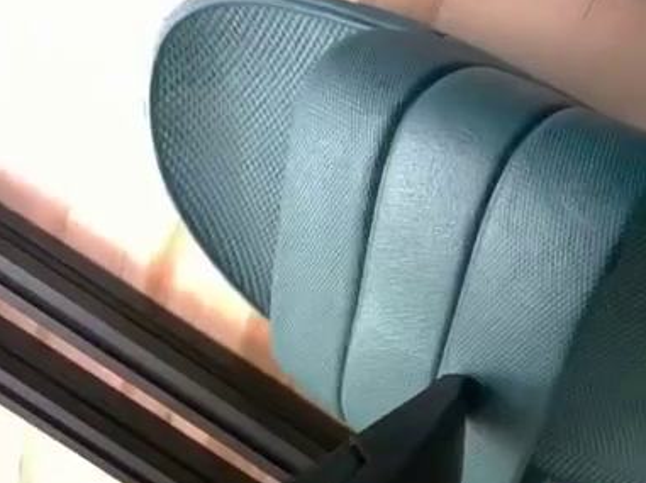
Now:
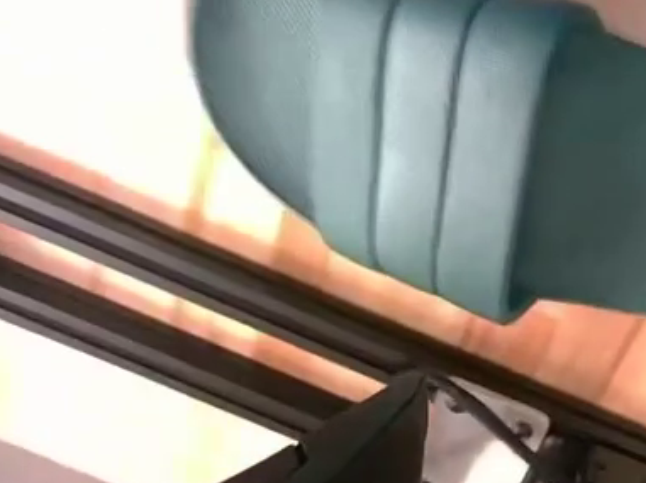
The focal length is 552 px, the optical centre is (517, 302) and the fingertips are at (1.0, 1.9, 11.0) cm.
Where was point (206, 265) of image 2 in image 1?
[158, 351]
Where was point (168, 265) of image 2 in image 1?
[117, 343]
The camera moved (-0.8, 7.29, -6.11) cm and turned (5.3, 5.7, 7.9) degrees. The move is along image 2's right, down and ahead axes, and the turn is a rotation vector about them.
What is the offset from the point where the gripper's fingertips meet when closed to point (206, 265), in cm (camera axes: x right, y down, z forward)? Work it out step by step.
In image 1: (158, 351)
Lens distortion: small
Without the rotation = (158, 351) rotated by (-5.3, -5.7, -7.9) degrees = (82, 466)
Parallax in y = 466 - 265 = 201 px
Pixels from centre = 466 - 302 = 164 px
Depth = (focal length · move down - pixels from centre · move ahead) / parallax = (552 · 7.29 - 164 · (-6.11)) / 201 = (4024.08 - (-1002.04)) / 201 = 5026.12 / 201 = 25.0 cm
Right of the camera = (x - centre x) · depth / focal length = (206 - 517) · 25.0 / 552 = -14.1 cm
Down from the camera = (y - centre y) · depth / focal length = (265 - 302) · 25.0 / 552 = -1.7 cm
From the fingertips = (right, down, depth) - fingertips = (-14.1, -1.7, 25.0) - (1.0, 1.9, 11.0) = (-15.1, -3.6, 14.0) cm
Between the fingers? no
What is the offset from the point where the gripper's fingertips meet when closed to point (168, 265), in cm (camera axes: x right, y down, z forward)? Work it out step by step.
In image 1: (117, 343)
Lens distortion: small
Without the rotation = (117, 343) rotated by (-5.3, -5.7, -7.9) degrees = (33, 465)
Parallax in y = 465 - 265 = 200 px
Pixels from centre = 465 - 302 = 163 px
Depth = (focal length · move down - pixels from centre · move ahead) / parallax = (552 · 7.29 - 163 · (-6.11)) / 200 = (4024.08 - (-995.93)) / 200 = 5020.01 / 200 = 25.1 cm
Right of the camera = (x - centre x) · depth / focal length = (168 - 517) · 25.1 / 552 = -15.9 cm
Down from the camera = (y - centre y) · depth / focal length = (265 - 302) · 25.1 / 552 = -1.7 cm
From the fingertips = (right, down, depth) - fingertips = (-15.9, -1.7, 25.1) - (1.0, 1.9, 11.0) = (-16.9, -3.6, 14.1) cm
Between the fingers? no
